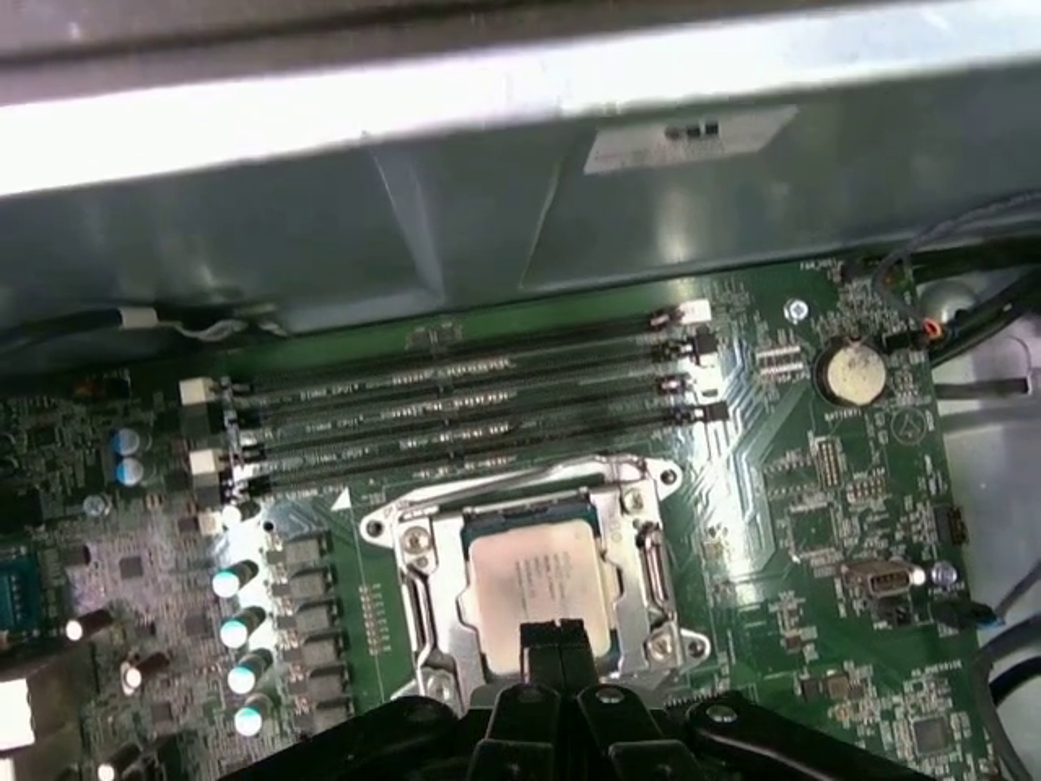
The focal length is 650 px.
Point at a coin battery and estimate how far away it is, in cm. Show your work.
Position in the image: (849, 371)
Edge pixels: (812, 371), (887, 371)
Size in the image = 887 - 812 = 75 px
True size: about 2.4 cm
Distance from the camera = focal length * true size / size in the image = 650 * 2.4 / 75 = 20.8 cm
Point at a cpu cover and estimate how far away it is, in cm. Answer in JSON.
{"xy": [409, 545], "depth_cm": 19.5}
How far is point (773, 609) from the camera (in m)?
0.209
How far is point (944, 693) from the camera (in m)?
0.213
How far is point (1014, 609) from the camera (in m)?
0.224
